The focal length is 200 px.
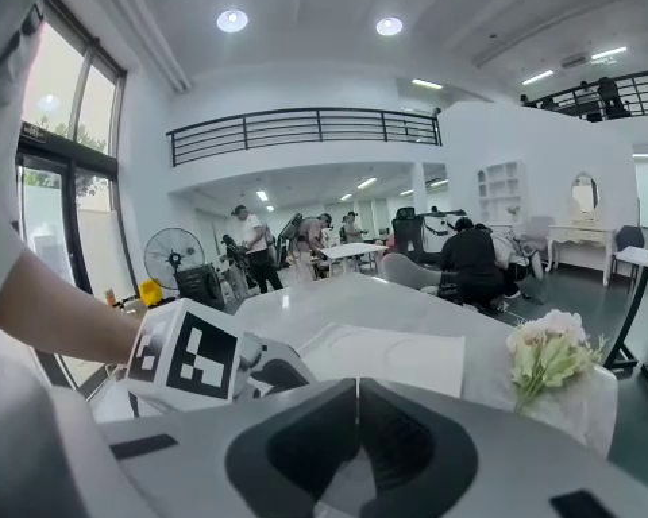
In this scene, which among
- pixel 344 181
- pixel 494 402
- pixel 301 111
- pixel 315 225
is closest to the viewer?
pixel 494 402

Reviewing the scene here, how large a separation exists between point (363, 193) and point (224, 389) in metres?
5.95

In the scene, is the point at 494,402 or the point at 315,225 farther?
the point at 315,225

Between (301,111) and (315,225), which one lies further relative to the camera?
(301,111)

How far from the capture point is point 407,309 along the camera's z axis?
538 millimetres

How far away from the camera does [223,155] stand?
11.747 feet

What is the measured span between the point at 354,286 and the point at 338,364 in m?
0.60

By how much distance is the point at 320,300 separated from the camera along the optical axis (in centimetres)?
77.8

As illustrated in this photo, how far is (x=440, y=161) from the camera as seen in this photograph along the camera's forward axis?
164.75 inches

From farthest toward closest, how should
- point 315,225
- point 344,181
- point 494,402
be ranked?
point 344,181 → point 315,225 → point 494,402

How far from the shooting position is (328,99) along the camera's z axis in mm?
3729

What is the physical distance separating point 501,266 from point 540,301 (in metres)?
0.70

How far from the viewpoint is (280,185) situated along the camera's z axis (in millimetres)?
4628

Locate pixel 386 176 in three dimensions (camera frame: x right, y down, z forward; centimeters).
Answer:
(156.1, -217.4, 490.7)

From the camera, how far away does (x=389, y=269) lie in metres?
1.13

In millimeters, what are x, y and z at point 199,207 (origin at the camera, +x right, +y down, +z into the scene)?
(-2919, -1223, 4467)

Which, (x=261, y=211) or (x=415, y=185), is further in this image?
(x=261, y=211)

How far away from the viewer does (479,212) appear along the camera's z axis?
340.9 cm

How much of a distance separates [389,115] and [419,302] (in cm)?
497.2

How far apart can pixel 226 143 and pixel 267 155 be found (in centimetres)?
85.3

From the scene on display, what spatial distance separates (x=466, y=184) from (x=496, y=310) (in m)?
3.25

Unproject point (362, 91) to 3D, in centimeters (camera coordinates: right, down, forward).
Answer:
(70.9, -375.7, 380.5)

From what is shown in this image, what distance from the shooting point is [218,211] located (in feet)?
16.34
